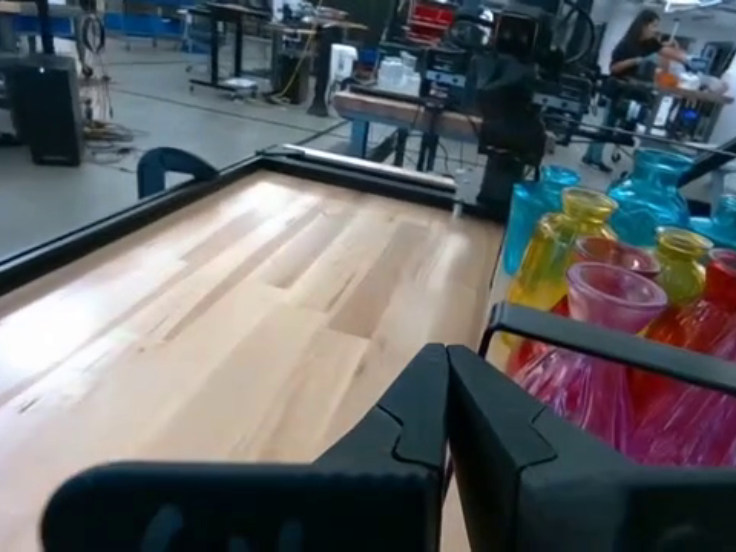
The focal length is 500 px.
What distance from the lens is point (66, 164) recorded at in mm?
3219

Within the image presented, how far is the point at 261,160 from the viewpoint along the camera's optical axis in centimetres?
78.6

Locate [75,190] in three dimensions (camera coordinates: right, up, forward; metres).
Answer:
(-1.617, 0.473, 2.876)

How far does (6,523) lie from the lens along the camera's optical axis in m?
0.240

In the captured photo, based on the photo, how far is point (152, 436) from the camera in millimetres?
295

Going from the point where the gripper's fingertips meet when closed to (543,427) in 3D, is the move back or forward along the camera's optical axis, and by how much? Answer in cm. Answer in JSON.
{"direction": "back", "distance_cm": 4.2}

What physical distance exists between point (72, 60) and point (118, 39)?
3.074 m

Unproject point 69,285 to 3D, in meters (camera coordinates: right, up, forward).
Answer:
(-0.245, -0.008, 0.426)

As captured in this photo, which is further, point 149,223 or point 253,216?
point 253,216

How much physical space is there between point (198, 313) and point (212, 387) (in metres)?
0.095

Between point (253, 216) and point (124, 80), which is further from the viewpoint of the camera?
point (124, 80)

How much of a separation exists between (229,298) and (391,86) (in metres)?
1.692

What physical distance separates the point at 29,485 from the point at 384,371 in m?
0.217

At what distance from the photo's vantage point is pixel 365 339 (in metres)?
0.410

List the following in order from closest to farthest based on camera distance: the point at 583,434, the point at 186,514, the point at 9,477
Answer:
the point at 186,514 < the point at 583,434 < the point at 9,477

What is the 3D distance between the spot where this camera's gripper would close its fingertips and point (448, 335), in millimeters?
329

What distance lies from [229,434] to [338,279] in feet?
0.733

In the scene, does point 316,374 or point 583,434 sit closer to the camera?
point 583,434

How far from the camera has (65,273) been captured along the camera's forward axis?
1.450ft

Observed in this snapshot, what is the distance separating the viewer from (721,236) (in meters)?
0.340

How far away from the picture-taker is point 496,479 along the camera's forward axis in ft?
0.222

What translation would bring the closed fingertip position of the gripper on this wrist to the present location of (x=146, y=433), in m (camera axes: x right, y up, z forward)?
(-0.147, -0.072, 0.189)

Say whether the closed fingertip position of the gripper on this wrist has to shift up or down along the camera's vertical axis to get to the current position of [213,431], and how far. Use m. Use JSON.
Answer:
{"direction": "down", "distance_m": 0.073}

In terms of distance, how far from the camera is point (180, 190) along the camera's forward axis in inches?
24.49

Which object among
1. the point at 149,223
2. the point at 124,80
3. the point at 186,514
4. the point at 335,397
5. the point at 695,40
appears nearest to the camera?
the point at 186,514

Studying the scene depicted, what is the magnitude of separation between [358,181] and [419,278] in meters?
0.294

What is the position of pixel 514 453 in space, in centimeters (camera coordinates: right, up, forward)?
(1.8, -2.2, 6.1)
